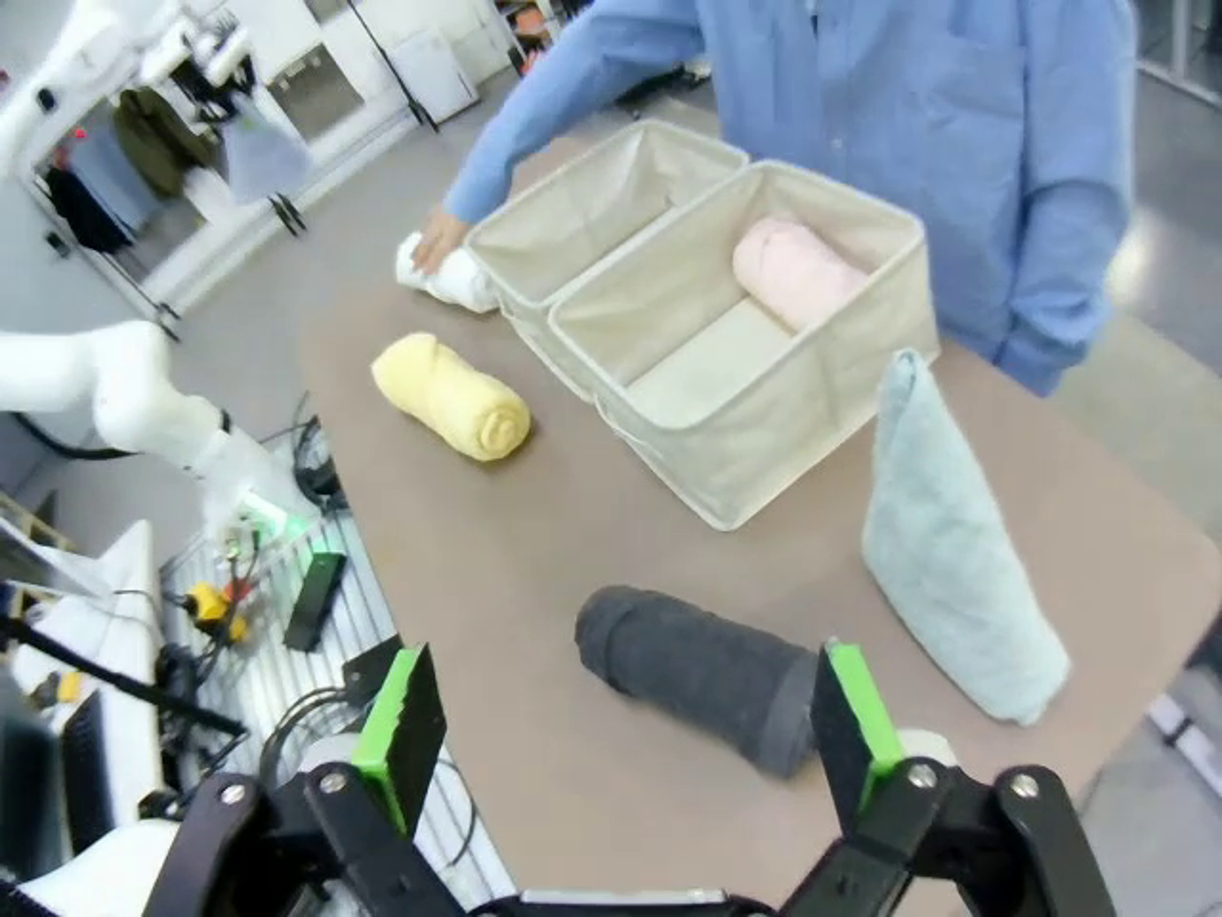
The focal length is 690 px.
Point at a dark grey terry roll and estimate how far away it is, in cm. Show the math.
Position in the image: (697, 673)
Edges: (680, 722), (721, 619)
Size in pixels = sqrt((721 - 680)**2 + (722 - 619)**2) = 111 px
Actual size ~ 7.9 cm
Depth = focal length * actual size / size in pixels = 690 * 7.9 / 111 = 49.1 cm
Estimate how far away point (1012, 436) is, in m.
0.53
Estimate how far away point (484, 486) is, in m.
0.72
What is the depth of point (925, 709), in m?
0.44
